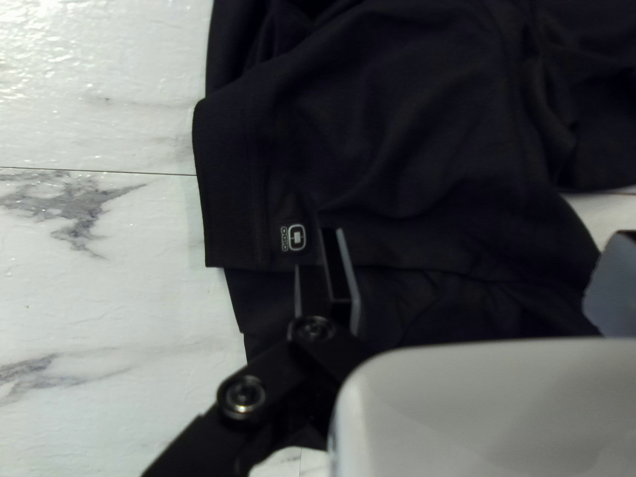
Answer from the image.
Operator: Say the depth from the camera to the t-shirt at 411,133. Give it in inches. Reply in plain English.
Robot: Its depth is about 10.0 inches.
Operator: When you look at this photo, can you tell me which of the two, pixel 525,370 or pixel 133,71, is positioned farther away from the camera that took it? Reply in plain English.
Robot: Pixel 133,71, by depth.
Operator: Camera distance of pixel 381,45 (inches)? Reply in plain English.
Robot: 9.9 inches.
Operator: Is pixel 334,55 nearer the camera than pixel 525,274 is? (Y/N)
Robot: Y
